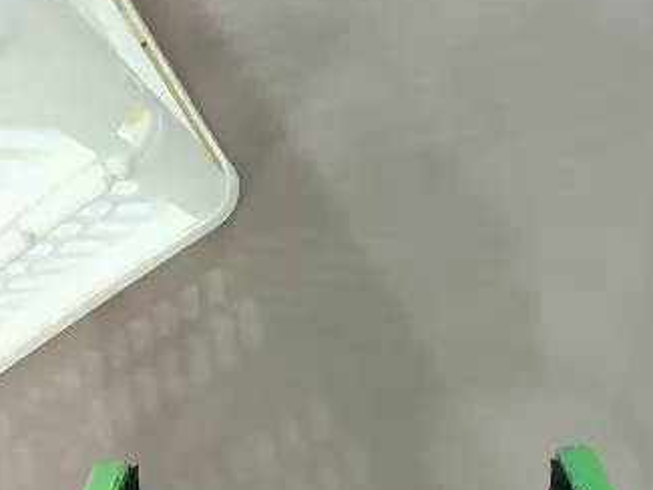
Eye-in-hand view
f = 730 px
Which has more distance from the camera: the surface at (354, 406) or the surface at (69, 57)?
The surface at (354, 406).

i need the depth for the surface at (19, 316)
~233 mm.

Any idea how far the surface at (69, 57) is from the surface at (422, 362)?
~159 mm.

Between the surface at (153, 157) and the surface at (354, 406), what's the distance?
~112 mm.

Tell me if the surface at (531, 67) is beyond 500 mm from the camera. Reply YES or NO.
NO.

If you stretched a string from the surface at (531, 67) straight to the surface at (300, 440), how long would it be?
~159 mm.

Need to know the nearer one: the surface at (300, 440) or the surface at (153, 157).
The surface at (153, 157).

